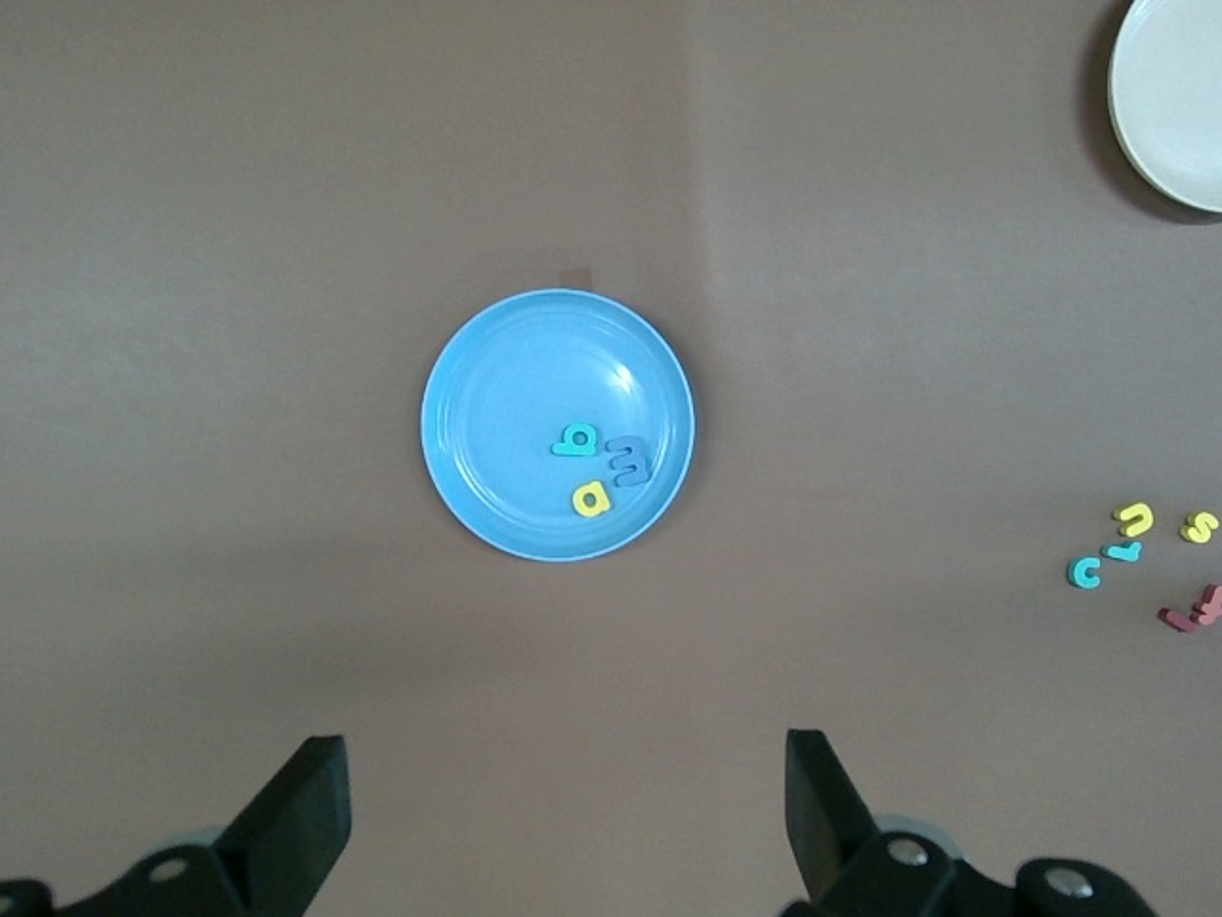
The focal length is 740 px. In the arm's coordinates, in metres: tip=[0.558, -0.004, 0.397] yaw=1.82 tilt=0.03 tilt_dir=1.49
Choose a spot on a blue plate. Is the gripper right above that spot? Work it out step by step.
Blue plate: at (548, 362)
Spot straight below the gripper: (588, 498)
Offset right in the image ≈ -0.028 m
Offset up in the image ≈ 0.102 m
Image right, in the arm's axes = (cos(yaw), sin(yaw)) = (cos(1.82), sin(1.82)) = (-0.247, 0.969)
Image up, in the arm's axes = (-sin(yaw), cos(yaw)) = (-0.969, -0.247)
Move = offset right × image right + offset up × image up = -0.028 × (-0.247, 0.969) + 0.102 × (-0.969, -0.247) = (-0.092, -0.052) m
Target = tip + move = (0.558, -0.004) + (-0.092, -0.052) = (0.466, -0.056) m
Length of the move = √((-0.092)² + (-0.052)²) = 0.106 m
Lined up (within 0.02 m)? 0.106 ≥ 0.02, so no
